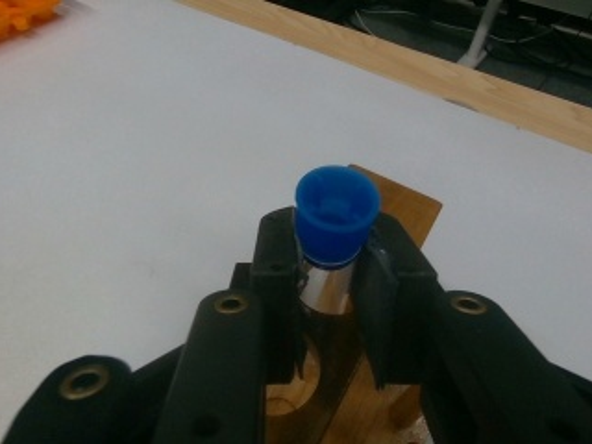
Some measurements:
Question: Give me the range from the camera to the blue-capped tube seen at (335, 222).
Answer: 8.0 centimeters

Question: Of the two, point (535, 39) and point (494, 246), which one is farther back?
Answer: point (535, 39)

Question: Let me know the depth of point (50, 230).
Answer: 22.3 centimeters

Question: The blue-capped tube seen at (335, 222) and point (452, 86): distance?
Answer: 33.9 centimeters

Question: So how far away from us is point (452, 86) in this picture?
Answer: 36.6 centimeters

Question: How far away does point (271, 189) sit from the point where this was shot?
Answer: 25.0 centimeters

